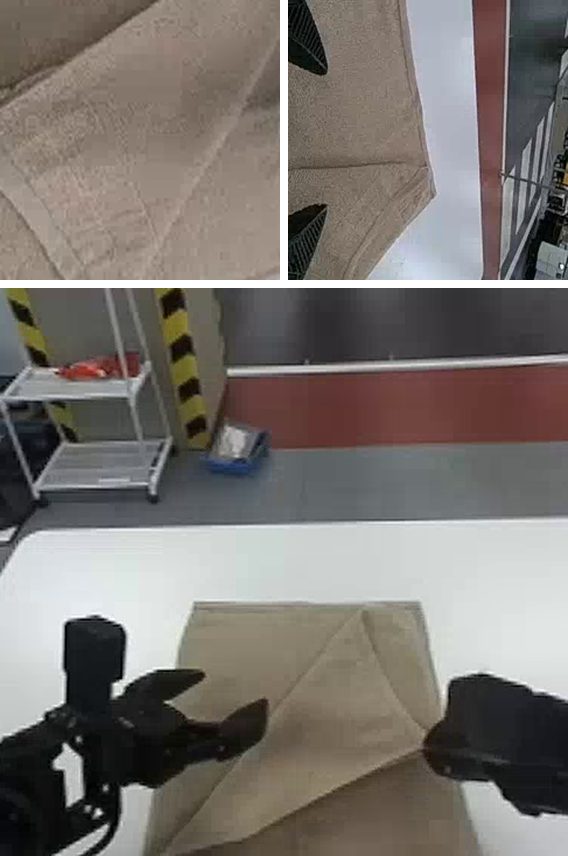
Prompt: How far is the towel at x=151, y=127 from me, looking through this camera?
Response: About 29.7 cm.

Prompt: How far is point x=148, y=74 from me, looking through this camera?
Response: About 28.0 cm.

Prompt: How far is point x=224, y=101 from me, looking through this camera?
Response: About 31.3 cm.

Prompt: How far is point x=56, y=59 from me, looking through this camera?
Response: About 25.0 cm.

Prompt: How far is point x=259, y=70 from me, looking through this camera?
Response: About 31.8 cm.

